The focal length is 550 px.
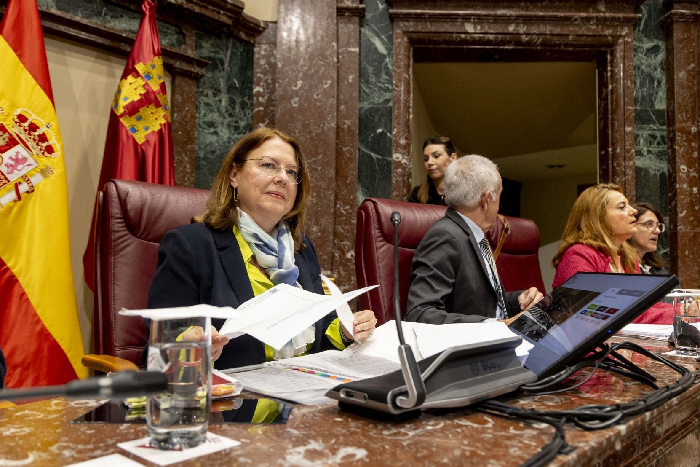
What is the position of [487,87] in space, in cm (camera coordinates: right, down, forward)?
(138, -147, 557)

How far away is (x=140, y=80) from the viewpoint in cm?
255

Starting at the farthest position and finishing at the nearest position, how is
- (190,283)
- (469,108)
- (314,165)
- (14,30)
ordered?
1. (469,108)
2. (314,165)
3. (14,30)
4. (190,283)

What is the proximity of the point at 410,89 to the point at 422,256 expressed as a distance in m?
1.79

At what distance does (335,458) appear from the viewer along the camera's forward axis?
519 millimetres

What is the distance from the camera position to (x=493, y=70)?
513cm

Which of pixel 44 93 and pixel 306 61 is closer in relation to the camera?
pixel 44 93

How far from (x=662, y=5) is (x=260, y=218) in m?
3.24

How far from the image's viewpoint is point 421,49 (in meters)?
3.50

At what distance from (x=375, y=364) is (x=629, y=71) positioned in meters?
3.26

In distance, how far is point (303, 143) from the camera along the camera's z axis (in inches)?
125

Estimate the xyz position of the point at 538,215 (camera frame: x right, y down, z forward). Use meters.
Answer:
(3.38, -0.32, 9.93)

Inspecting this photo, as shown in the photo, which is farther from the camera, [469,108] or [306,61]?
[469,108]

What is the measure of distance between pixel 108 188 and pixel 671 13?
346 cm

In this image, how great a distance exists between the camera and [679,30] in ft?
11.2

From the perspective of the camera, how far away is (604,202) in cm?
244

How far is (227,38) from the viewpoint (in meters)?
3.16

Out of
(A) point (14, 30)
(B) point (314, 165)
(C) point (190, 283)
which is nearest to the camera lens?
(C) point (190, 283)

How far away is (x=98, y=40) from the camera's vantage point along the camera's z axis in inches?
103

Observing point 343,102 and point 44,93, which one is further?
point 343,102

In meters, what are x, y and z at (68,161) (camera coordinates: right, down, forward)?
(-1.31, -0.33, 2.56)

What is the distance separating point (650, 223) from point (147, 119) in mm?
2683

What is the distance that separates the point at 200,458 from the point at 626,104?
3596 mm
